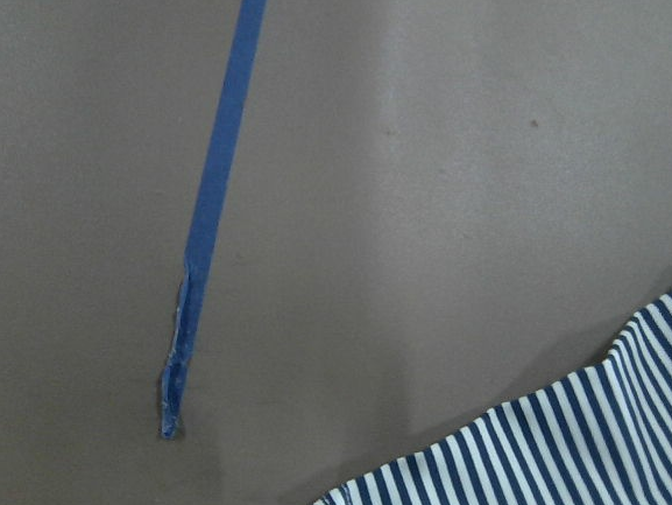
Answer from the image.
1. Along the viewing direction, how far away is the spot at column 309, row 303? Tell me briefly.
The camera sees the spot at column 309, row 303 at a depth of 0.196 m.
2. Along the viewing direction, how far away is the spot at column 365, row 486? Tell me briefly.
The camera sees the spot at column 365, row 486 at a depth of 0.181 m.
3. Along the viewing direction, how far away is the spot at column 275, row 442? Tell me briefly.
The camera sees the spot at column 275, row 442 at a depth of 0.183 m.
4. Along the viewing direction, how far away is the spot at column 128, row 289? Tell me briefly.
The camera sees the spot at column 128, row 289 at a depth of 0.191 m.
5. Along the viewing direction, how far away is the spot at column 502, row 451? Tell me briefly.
The camera sees the spot at column 502, row 451 at a depth of 0.189 m.
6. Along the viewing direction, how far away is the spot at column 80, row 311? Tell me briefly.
The camera sees the spot at column 80, row 311 at a depth of 0.187 m.
